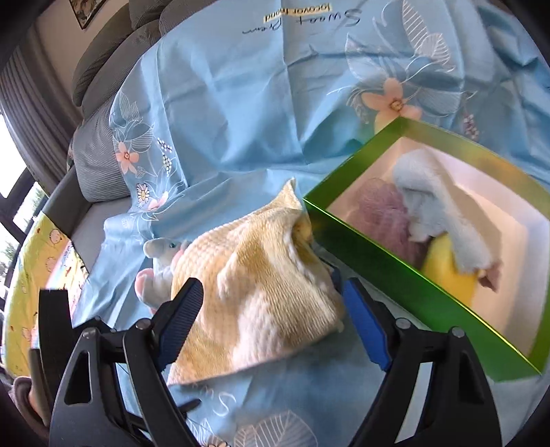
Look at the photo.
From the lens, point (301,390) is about 6 inches away.
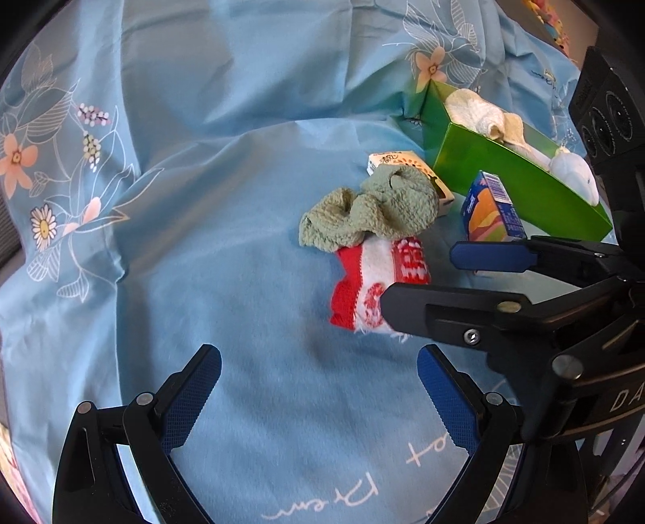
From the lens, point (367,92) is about 10 inches away.
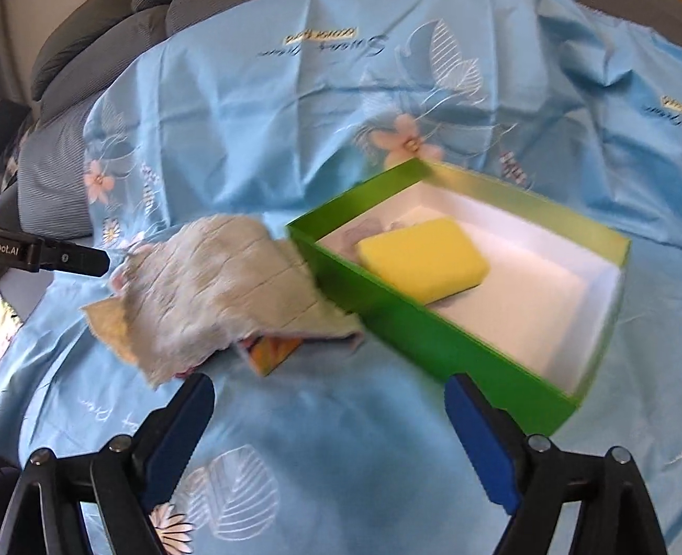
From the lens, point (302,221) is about 12 inches away.
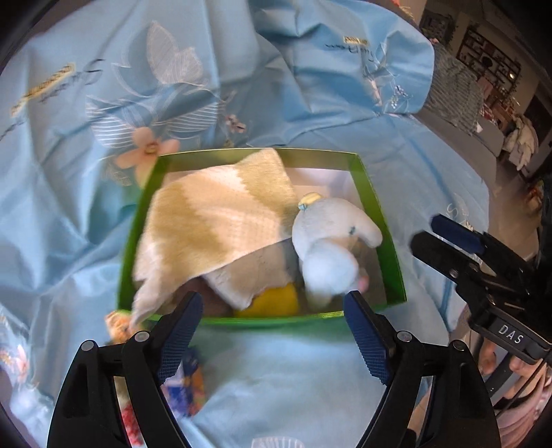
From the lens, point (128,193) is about 9 inches away.
